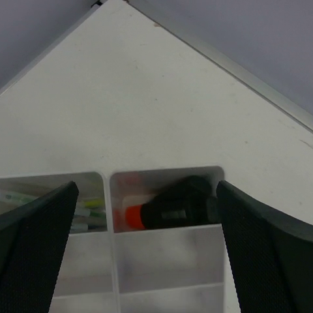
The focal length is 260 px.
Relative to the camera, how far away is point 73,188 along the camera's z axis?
0.152 metres

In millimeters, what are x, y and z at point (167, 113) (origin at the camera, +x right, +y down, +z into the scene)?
(15, -61, 363)

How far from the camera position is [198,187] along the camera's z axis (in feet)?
0.749

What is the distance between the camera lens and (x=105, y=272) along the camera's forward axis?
0.300 meters

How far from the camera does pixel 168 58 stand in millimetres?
388

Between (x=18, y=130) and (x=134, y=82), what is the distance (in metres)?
0.176

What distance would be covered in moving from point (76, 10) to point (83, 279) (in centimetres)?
41.7

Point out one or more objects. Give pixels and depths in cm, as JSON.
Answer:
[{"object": "tray", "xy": [166, 258], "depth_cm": 30.7}]

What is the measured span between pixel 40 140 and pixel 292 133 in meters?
0.352

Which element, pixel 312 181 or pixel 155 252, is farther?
pixel 312 181

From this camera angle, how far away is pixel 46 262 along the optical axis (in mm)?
109

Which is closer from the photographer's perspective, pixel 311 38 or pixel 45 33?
pixel 311 38

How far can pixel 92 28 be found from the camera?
399 mm

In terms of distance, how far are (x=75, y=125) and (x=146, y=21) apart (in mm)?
205

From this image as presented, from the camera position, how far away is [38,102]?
14.19 inches

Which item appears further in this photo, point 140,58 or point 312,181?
point 140,58

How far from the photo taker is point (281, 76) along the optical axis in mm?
373

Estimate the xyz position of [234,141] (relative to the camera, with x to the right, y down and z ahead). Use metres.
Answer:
(0.110, -0.021, 0.355)
